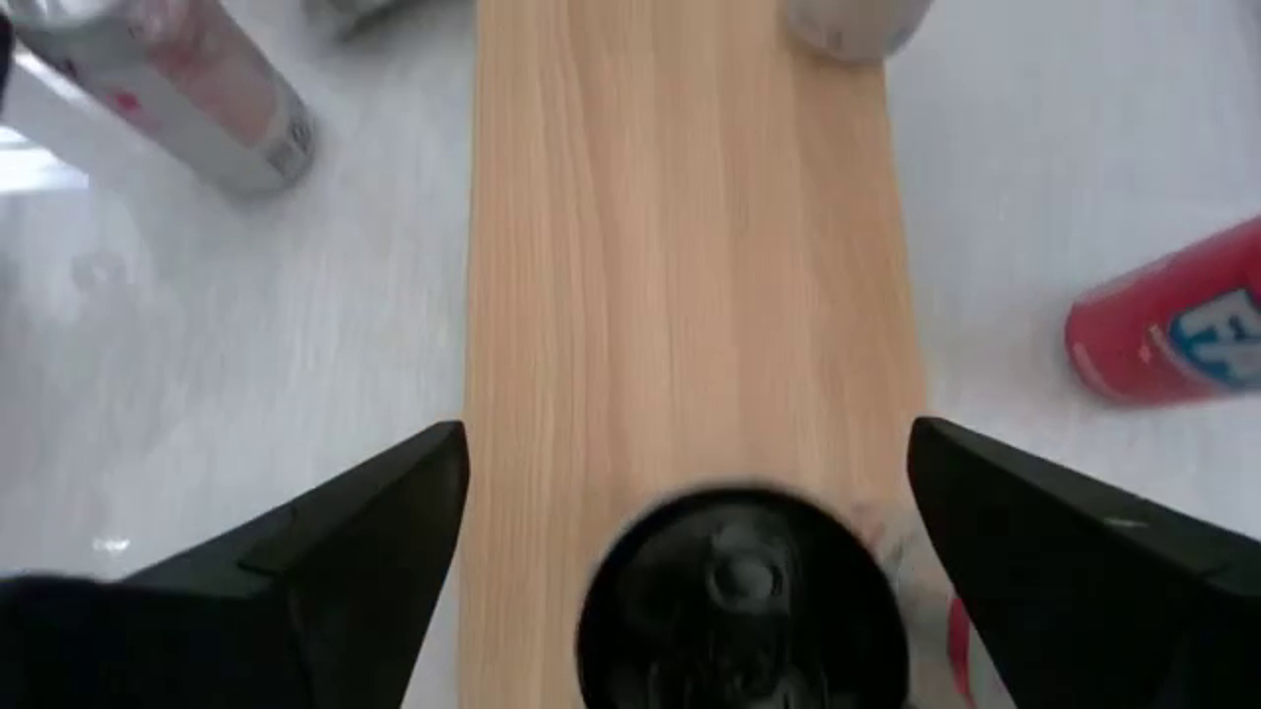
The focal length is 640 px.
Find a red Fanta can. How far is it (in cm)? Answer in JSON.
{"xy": [1163, 331], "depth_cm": 25.5}
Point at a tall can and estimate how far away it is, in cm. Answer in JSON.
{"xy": [160, 56], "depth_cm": 24.0}
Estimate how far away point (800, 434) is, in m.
0.267
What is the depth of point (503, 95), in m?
0.300
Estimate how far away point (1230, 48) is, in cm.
35.6
